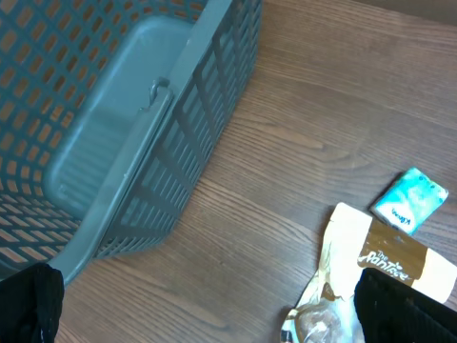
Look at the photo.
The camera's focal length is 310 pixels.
If this picture were projected onto a translucent screen, which side would the grey plastic basket at (69, 95) be on for someone watching from behind it: right or left? Right.
Which of the image's two halves, right or left, should you print if you want the part of the beige snack bag at (364, 244) in the print? Right.
